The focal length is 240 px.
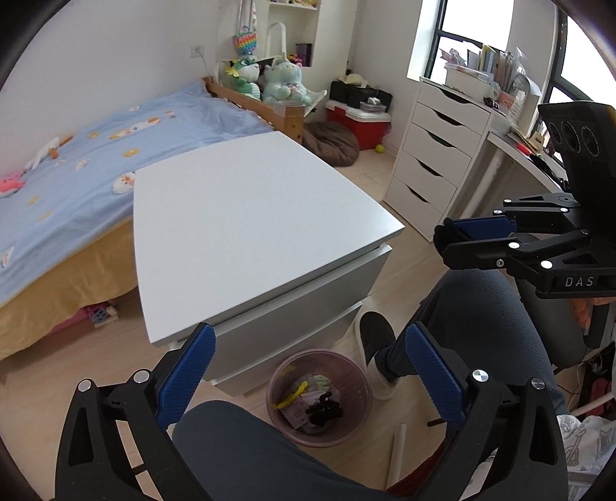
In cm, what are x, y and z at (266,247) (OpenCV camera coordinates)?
(-5.1, -1.6, 26.8)

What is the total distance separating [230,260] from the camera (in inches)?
9.86

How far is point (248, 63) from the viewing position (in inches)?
35.66

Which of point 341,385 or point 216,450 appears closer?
point 216,450

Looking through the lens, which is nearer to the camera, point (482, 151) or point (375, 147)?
point (482, 151)

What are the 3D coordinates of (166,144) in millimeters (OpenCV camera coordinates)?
(-486, -391, 614)

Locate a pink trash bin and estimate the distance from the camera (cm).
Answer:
[318, 397], 53.4 cm

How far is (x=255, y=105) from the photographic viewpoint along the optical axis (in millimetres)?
644

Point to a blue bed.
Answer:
(77, 162)

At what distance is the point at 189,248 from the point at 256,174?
179 millimetres

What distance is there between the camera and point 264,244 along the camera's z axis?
0.270m

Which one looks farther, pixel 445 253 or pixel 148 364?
pixel 148 364

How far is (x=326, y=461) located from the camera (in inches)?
18.19

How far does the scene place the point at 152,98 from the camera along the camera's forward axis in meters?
0.943

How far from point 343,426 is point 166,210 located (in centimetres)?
55.4

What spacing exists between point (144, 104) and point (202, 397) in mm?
1512

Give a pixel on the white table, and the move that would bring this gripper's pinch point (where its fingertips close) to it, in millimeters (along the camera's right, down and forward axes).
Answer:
[246,224], offset (-80, -81, 158)

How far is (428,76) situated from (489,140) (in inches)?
45.87

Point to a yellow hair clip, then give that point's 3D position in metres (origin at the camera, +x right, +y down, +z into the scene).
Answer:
(292,400), at (-0.047, 0.347, 0.518)

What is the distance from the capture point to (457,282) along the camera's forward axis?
26.5 centimetres

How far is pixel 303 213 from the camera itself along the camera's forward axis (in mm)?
312
